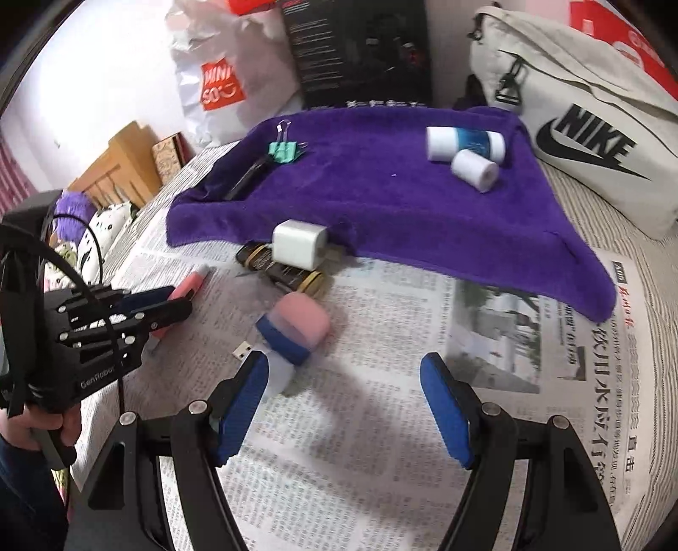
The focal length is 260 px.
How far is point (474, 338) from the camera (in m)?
0.133
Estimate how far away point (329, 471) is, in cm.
10.5
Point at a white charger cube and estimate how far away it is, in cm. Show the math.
Pixel: (300, 243)
Endpoints: (272, 239), (323, 249)
Size in pixels = sqrt((323 - 272)^2 + (249 - 239)^2) = 52 px
Real size: about 3.4 cm
Depth = focal length * real size / size in pixels = 260 * 3.4 / 52 = 17.0 cm
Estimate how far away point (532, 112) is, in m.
0.179
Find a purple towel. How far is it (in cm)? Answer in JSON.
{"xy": [363, 180], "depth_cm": 22.5}
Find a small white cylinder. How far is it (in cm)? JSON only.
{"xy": [474, 169], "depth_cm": 17.8}
